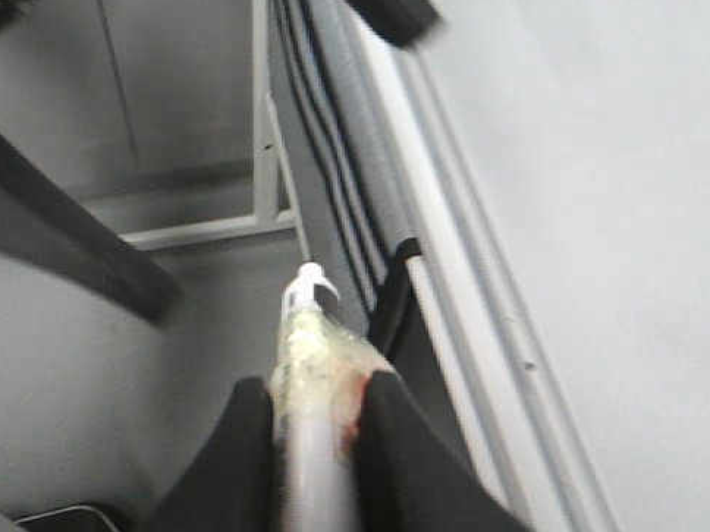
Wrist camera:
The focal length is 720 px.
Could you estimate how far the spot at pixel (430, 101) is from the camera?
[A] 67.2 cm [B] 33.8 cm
B
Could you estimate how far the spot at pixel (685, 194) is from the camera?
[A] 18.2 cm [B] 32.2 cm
A
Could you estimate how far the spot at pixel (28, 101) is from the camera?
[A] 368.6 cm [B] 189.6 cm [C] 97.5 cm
C
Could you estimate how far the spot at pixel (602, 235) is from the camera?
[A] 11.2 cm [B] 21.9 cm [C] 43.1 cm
B
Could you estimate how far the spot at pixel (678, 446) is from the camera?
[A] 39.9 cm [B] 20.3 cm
B
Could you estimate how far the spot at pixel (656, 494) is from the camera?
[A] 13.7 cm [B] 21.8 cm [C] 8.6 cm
B
